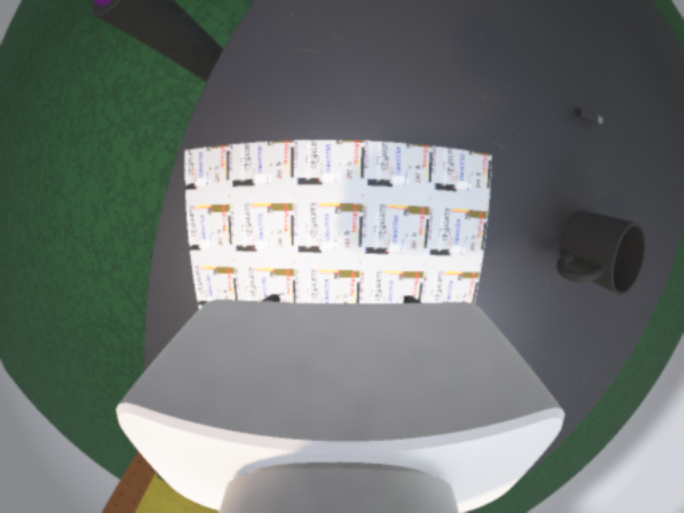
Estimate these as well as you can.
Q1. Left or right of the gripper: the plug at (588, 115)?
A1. right

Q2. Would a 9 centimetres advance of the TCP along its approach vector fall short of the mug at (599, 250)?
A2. No

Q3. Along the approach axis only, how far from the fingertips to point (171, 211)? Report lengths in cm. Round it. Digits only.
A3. 10

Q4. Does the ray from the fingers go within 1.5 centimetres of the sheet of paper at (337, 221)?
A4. No

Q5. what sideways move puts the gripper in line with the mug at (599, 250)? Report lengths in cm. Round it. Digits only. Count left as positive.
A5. -25

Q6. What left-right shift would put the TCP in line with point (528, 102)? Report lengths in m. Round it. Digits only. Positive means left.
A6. -0.19

